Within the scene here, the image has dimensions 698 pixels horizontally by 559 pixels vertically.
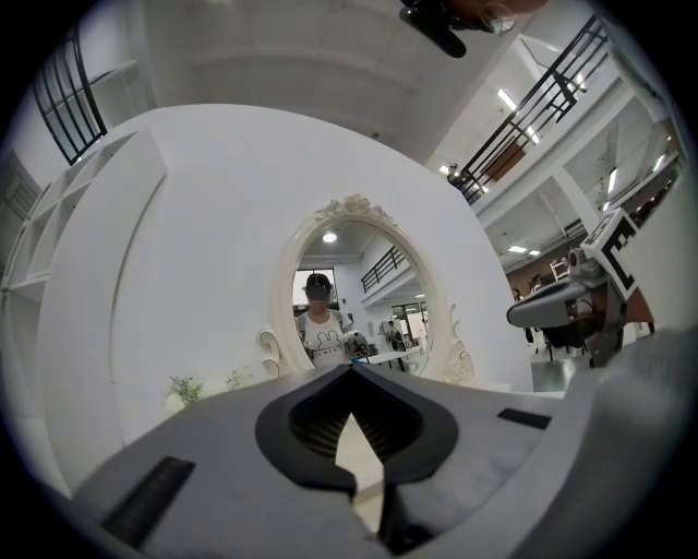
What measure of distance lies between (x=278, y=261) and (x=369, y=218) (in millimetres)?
350

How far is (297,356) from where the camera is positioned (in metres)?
0.338

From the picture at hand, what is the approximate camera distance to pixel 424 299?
1.871 ft

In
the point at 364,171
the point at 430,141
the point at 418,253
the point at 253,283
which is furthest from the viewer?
the point at 430,141

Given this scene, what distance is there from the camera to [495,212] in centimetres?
232.0

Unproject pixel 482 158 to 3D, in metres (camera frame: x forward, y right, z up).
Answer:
(2.631, 3.017, 2.786)

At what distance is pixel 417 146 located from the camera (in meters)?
3.662

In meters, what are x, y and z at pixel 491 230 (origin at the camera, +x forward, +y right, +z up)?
(2.781, 2.980, 1.052)

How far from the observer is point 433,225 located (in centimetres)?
72.3

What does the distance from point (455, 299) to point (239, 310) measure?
71.1 cm

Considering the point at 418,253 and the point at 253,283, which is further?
the point at 418,253

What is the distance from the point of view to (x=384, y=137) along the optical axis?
11.326 ft

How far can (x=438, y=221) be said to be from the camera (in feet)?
2.499

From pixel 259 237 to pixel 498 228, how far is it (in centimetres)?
423.9

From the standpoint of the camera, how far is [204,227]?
15.87 inches

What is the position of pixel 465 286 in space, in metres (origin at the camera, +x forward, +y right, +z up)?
(0.627, 0.495, -0.026)

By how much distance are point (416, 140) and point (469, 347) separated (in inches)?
204.82

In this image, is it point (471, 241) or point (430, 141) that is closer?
point (471, 241)

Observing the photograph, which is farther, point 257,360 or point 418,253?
point 418,253

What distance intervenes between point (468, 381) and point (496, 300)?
1.652 feet

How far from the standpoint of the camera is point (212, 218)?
0.421 metres

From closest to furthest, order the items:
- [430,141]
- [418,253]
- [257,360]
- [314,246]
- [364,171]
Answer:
1. [257,360]
2. [314,246]
3. [418,253]
4. [364,171]
5. [430,141]

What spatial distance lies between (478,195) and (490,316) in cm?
351.9
